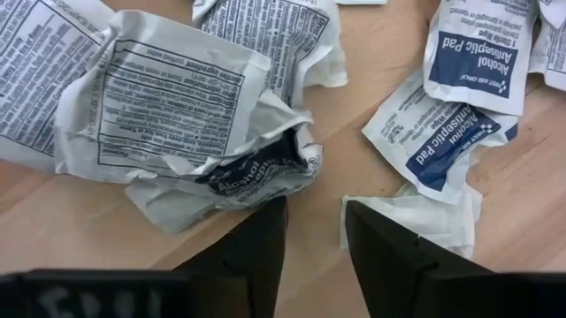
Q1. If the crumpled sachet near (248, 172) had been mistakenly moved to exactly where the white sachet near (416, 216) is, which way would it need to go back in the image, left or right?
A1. Left

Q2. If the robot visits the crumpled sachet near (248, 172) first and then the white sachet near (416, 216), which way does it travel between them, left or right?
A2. Right

